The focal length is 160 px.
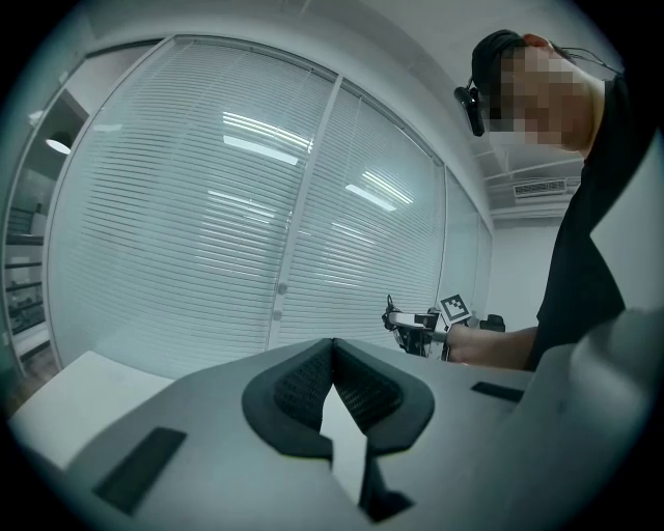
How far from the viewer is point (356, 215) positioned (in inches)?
28.96

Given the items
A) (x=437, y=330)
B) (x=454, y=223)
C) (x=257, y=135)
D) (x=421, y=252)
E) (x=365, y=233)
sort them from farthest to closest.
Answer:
(x=454, y=223) > (x=421, y=252) > (x=365, y=233) > (x=257, y=135) > (x=437, y=330)

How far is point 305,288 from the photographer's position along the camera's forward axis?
629 mm

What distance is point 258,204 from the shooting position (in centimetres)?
53.0

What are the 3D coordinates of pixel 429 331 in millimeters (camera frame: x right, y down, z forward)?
(228, 161, 321)

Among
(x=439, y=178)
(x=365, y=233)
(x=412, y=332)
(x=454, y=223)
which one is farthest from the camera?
(x=454, y=223)

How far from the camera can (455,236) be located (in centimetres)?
133.3

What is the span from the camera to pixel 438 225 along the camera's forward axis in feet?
3.770

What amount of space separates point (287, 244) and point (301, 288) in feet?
0.609

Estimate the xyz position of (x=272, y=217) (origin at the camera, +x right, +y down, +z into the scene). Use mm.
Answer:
(-228, -177, 556)

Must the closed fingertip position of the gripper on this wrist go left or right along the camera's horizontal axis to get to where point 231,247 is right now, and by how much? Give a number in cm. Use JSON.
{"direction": "left", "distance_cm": 36.3}

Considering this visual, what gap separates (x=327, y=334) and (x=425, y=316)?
480mm

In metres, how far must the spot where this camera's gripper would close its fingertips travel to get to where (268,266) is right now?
0.514

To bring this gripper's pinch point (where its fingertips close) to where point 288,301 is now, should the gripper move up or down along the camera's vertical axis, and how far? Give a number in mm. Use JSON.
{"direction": "down", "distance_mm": 94}

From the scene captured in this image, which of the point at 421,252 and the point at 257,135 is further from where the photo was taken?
the point at 421,252

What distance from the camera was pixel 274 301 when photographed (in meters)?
0.569

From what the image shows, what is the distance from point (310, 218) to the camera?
62.5 centimetres

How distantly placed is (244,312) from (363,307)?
1.822 feet

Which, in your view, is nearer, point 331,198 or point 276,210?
point 276,210

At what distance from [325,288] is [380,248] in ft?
1.239

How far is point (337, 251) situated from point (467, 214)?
6.316ft

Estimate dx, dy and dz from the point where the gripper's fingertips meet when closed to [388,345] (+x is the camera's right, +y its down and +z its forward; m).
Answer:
(0.351, 0.476, 0.800)

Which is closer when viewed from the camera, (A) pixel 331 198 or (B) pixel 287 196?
(B) pixel 287 196

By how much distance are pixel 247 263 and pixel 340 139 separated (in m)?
0.745

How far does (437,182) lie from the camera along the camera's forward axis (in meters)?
1.160

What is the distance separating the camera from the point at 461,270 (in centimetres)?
144.9

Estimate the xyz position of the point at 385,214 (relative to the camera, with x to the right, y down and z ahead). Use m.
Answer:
(0.295, -0.281, 0.832)
